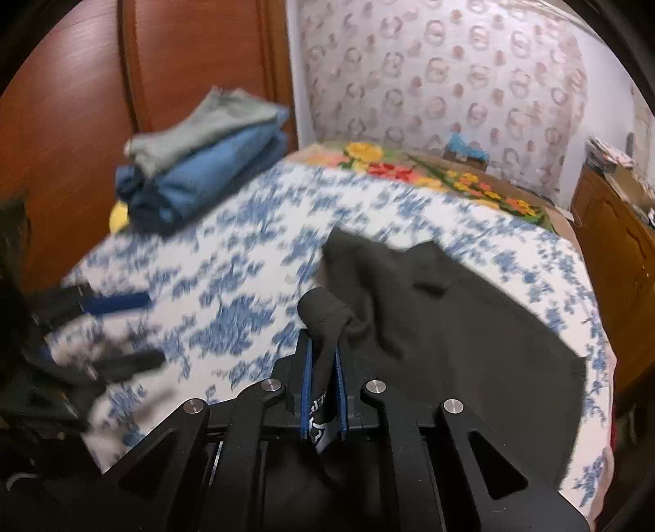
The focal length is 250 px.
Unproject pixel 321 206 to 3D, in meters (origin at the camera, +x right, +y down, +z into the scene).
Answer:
(0.002, -0.080, 0.304)

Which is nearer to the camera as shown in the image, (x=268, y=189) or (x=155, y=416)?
(x=155, y=416)

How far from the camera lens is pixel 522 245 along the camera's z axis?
0.235 meters

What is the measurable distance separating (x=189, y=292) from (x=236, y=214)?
0.133 m

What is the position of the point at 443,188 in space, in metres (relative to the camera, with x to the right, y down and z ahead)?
(0.514, -0.346, 0.926)

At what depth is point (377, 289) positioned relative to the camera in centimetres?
17.4

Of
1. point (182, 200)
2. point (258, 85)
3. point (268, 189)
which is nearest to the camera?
point (182, 200)

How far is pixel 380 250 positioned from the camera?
0.201 metres

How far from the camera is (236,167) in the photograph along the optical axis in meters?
0.319

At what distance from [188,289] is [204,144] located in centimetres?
19.6

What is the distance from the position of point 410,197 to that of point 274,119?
242mm

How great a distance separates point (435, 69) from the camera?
48.40 inches

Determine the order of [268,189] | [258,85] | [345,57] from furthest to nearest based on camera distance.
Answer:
1. [345,57]
2. [258,85]
3. [268,189]

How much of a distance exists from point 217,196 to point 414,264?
270mm

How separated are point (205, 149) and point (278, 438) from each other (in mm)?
336

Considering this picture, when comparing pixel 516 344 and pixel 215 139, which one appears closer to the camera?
pixel 516 344

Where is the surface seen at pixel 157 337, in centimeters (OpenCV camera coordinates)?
(-14.1, 5.7, 18.0)

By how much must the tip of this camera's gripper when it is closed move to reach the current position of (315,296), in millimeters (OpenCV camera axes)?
(-5, -21, 34)

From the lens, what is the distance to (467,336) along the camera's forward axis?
15.8 cm

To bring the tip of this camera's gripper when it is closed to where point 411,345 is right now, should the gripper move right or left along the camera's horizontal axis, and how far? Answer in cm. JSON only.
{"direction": "right", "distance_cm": 5.7}

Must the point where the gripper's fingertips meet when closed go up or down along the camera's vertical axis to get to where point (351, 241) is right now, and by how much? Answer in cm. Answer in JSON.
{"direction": "up", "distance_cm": 6.2}

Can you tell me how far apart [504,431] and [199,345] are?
0.228 m

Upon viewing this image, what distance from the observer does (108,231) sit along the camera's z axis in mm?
638

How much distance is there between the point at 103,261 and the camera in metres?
0.266

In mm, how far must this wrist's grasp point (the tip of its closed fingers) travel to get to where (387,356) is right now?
49

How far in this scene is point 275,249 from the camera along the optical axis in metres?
0.252
